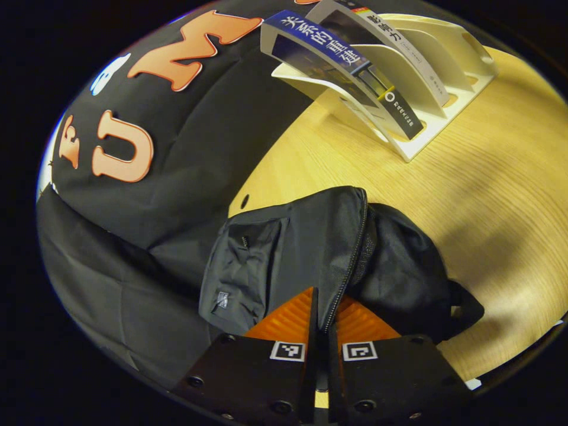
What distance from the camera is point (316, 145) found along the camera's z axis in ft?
1.319

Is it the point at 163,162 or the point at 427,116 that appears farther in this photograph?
the point at 163,162

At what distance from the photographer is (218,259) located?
0.397 m

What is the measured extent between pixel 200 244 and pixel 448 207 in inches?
39.93

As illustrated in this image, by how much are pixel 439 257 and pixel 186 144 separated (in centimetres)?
72.2

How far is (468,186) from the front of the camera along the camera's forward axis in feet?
0.379

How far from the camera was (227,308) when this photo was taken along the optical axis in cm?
31.0

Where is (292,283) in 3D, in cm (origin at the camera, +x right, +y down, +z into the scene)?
(0.8, 10.1, 22.2)

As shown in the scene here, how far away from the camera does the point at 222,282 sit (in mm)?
354

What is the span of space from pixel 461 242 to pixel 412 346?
0.125 m

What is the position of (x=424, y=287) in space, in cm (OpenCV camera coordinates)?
(10.3, 6.5, 10.3)

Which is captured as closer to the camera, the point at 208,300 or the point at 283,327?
the point at 283,327

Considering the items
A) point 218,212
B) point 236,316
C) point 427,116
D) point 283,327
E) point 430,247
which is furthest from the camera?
point 218,212

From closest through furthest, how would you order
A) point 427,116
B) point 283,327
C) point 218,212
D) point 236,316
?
point 283,327 < point 427,116 < point 236,316 < point 218,212

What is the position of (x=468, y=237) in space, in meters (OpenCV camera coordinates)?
(0.158, 0.024, 0.104)

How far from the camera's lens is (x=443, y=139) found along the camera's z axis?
0.152 metres

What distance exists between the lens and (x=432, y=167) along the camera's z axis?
0.158 meters

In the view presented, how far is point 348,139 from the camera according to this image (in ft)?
1.027

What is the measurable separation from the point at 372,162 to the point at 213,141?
0.543 meters

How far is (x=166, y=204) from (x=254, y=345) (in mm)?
839

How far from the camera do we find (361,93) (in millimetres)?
166

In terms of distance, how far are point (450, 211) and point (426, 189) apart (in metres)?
0.042

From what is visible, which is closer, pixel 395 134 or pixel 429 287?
pixel 429 287
